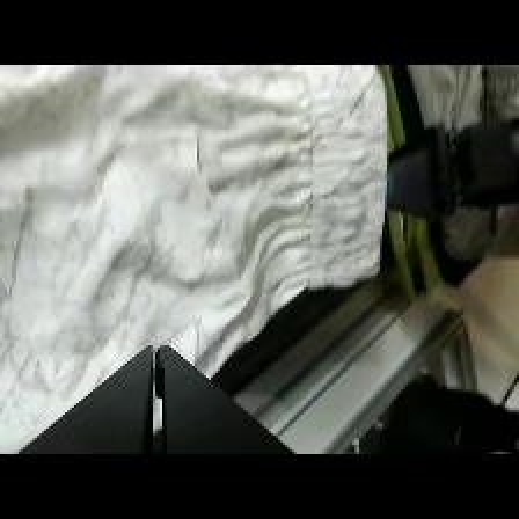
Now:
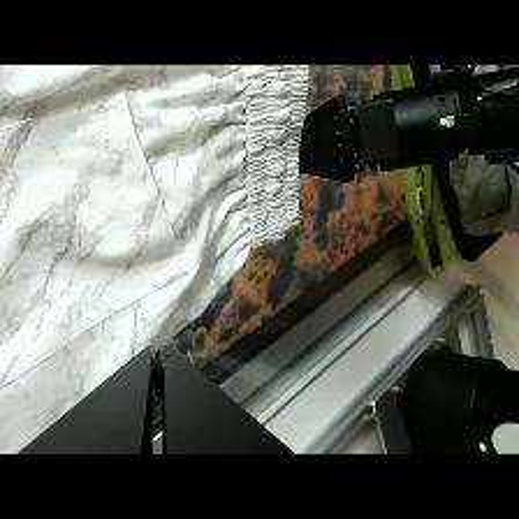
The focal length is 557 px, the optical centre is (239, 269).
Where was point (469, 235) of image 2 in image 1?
[453, 260]
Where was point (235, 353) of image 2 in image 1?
hidden
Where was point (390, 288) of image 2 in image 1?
[374, 315]
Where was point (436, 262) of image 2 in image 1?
[420, 288]
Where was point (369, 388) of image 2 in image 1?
[353, 423]
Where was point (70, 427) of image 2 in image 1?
on the gripper
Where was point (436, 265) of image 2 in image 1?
[420, 290]
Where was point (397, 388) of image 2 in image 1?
[381, 424]
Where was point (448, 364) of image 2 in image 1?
[434, 397]
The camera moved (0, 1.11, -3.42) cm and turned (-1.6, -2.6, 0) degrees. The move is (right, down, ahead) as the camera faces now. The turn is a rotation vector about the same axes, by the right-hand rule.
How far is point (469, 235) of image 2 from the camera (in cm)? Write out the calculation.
Match in image 1: (453, 260)
Lens distortion: small
With the camera's turn undone = (453, 260) rotated by (1.6, 2.6, 0) degrees = (483, 244)
Shift in x = 483 - 469 = 14 px
Pixels from centre = 483 - 239 = 244 px
Depth = (focal length × move right - pixels from centre × move ahead) / shift = (557 × 0 - 244 × (-3.42)) / 14 = (0 - (-834.48)) / 14 = 834.48 / 14 = 59.6 cm
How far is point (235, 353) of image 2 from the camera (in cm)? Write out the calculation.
Match in image 1: hidden, so can't triangulate
Estimated depth ≈ 45.8 cm
